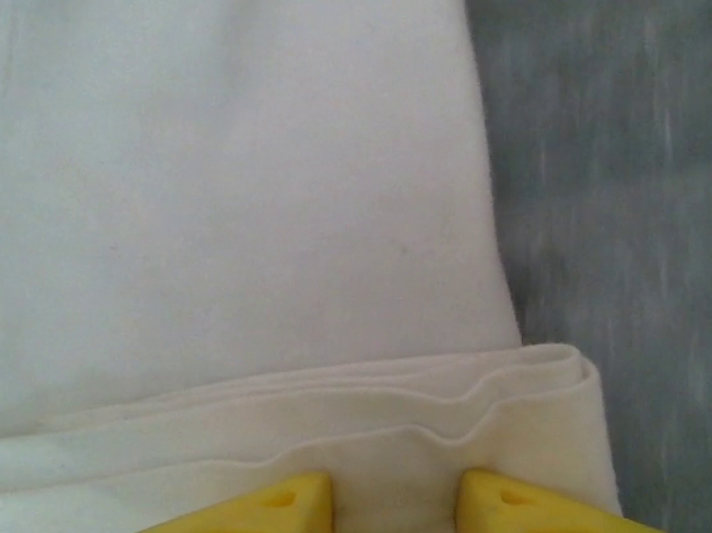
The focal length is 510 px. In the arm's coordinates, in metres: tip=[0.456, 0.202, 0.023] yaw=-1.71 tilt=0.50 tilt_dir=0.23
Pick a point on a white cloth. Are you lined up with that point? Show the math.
White cloth: pixel (396, 428)
Going straight down, the gripper lands at: (399, 496)
Gap right in the image ≈ 0.000 m
Gap up in the image ≈ 0.013 m
Image right, in the arm's axes = (cos(yaw), sin(yaw)) = (cos(-1.71), sin(-1.71)) = (-0.139, -0.990)
Image up, in the arm's axes = (-sin(yaw), cos(yaw)) = (0.990, -0.139)
Move = gap right × image right + gap up × image up = 0.000 × (-0.139, -0.990) + 0.013 × (0.990, -0.139) = (0.013, -0.002) m
Target = tip + move = (0.456, 0.202) + (0.013, -0.002) = (0.469, 0.200) m
Distance to move = √(0.013² + (-0.002)²) = 0.013 m
Lined up (within 0.02 m)? 0.013 < 0.02, so yes
